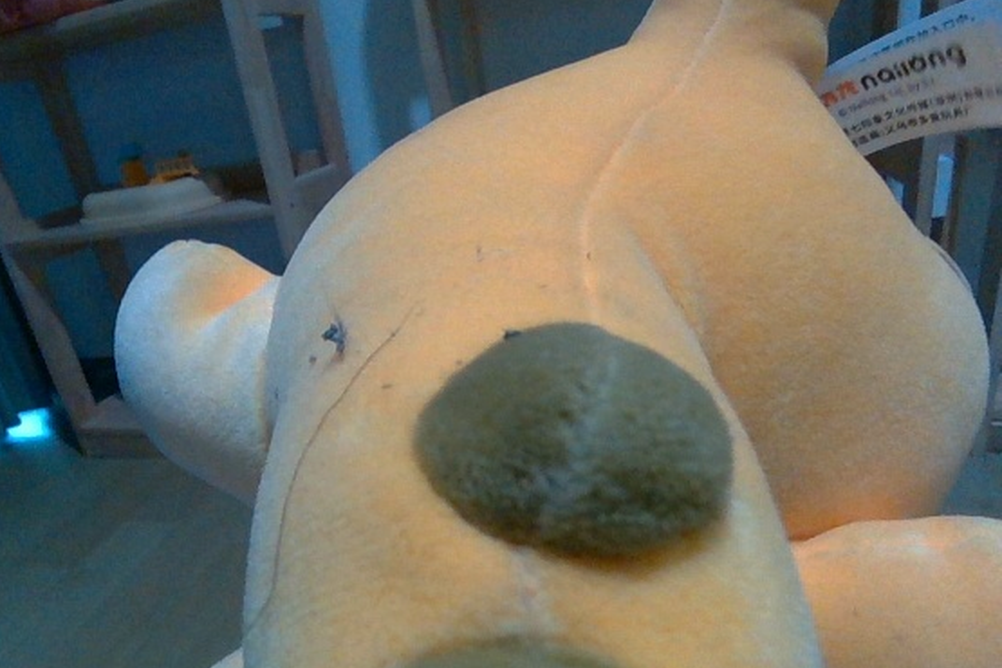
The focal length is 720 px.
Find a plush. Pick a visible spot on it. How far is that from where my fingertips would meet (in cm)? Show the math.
Where the fingertips would meet: pixel (481, 563), depth ~ 10.0 cm
Plush: pixel (594, 412), depth ~ 5.7 cm
Ahead = object depth - fingertip depth = 5.7 - 10.0 = -4.3 cm
Right of the fingertips ~ 0.6 cm
Down from the fingertips ~ -2.2 cm
Straight-line distance = sqrt(ahead**2 + right**2 + down**2) = sqrt((-4.3)**2 + 0.6**2 + (-2.2)**2) = 4.9 cm
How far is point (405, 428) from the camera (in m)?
0.063
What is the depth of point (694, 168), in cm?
9.3
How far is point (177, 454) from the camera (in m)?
0.124
